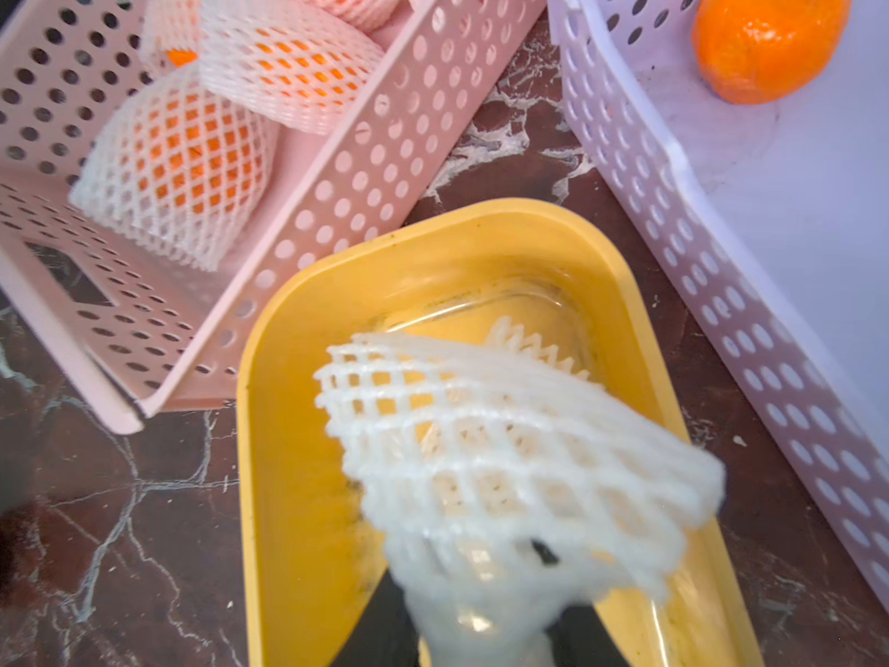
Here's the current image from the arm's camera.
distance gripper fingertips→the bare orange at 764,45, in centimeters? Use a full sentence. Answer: The bare orange at 764,45 is located 21.7 cm from the end effector's fingertips.
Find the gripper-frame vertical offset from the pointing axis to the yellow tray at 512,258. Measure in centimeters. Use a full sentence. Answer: In the gripper frame, the vertical correction needed to align with the yellow tray at 512,258 is 3.6 cm up.
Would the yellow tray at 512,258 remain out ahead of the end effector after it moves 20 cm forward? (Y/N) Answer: N
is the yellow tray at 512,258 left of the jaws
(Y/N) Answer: N
